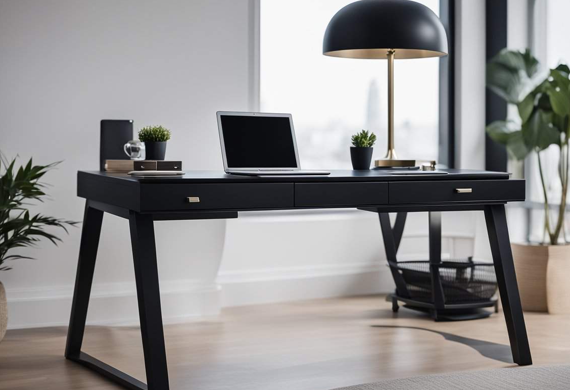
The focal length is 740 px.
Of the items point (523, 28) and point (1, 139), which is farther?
point (523, 28)

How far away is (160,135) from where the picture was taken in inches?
121

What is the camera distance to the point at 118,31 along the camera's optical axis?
379 centimetres

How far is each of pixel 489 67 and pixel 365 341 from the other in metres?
2.05

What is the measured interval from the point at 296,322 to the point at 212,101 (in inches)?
50.2

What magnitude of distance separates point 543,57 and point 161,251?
2.81 meters

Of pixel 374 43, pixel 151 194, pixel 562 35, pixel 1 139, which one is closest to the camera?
pixel 151 194

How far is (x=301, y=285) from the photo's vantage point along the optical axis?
4.41 m

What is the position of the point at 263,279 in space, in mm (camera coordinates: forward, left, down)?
(4297, 128, 494)

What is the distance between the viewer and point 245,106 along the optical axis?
4.12m

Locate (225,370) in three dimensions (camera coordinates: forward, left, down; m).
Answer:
(2.91, 0.24, 0.70)

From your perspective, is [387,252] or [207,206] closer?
[207,206]

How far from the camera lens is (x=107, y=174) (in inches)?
114

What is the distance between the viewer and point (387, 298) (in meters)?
4.32

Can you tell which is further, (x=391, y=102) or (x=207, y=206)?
(x=391, y=102)

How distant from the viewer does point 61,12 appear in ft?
12.0

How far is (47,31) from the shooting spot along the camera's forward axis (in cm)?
363

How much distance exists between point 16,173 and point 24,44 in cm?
63

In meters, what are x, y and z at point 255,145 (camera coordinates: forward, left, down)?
(2.89, 0.11, -0.20)

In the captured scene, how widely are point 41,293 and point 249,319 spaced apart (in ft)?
3.47

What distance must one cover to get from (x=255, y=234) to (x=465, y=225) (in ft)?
3.94

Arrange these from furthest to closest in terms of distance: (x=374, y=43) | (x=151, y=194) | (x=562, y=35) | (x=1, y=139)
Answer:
(x=562, y=35) → (x=1, y=139) → (x=374, y=43) → (x=151, y=194)

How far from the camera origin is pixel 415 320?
12.6ft
